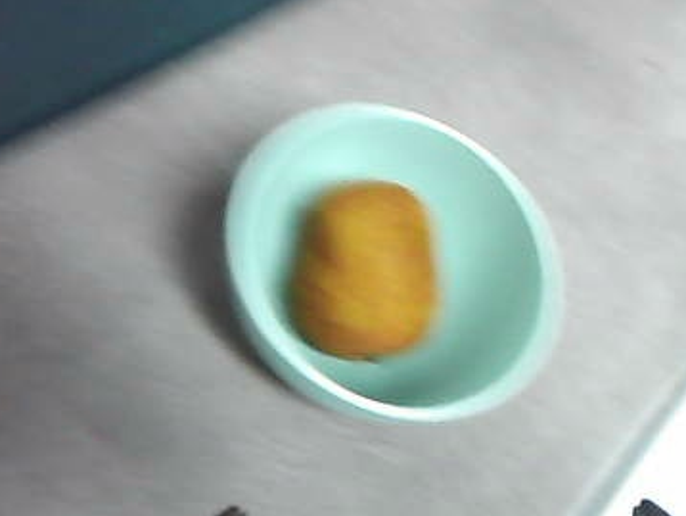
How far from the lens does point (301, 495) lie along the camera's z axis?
31.3 cm

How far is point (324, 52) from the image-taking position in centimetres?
40.3

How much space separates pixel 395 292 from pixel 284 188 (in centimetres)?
5.9

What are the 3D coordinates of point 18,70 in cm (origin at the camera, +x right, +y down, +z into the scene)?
(-11.9, -6.9, 34.5)

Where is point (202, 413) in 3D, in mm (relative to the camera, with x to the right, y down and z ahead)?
(-50, 56, 315)

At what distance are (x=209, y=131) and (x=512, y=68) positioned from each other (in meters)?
0.163

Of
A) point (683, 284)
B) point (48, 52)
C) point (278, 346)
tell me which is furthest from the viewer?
point (683, 284)

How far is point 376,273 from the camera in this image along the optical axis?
309 millimetres

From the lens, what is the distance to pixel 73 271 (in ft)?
1.057

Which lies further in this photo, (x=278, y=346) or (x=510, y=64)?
(x=510, y=64)

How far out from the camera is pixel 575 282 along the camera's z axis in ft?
1.298

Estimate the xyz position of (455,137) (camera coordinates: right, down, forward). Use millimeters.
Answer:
(43, -47, 338)

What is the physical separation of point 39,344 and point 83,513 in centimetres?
5.9

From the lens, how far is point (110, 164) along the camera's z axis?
0.345 metres

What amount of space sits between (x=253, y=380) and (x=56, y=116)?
0.401 ft

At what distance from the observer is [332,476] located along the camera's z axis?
1.050 feet

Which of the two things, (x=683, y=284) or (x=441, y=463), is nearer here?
(x=441, y=463)

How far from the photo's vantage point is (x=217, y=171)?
0.360 metres

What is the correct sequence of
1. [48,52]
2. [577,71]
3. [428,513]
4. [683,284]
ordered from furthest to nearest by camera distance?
[577,71]
[683,284]
[48,52]
[428,513]

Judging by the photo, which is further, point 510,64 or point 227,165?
point 510,64

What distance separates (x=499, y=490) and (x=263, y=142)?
0.172 m

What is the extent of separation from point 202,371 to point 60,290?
0.182 ft

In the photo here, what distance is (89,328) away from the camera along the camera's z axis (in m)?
0.315
